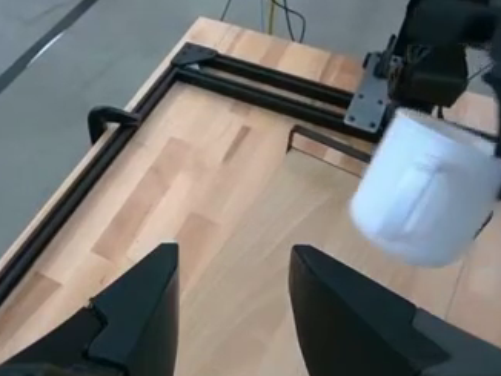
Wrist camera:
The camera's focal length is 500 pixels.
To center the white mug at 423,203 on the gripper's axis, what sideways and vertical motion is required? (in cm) The alignment correction needed for the white mug at 423,203 in the gripper's frame is 14.5 cm right and 7.3 cm down.
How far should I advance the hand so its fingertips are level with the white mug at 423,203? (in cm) Looks like 21.0 cm.
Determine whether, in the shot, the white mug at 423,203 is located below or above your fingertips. In the shot, the white mug at 423,203 is above the fingertips.
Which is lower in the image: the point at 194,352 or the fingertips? The point at 194,352 is lower in the image.
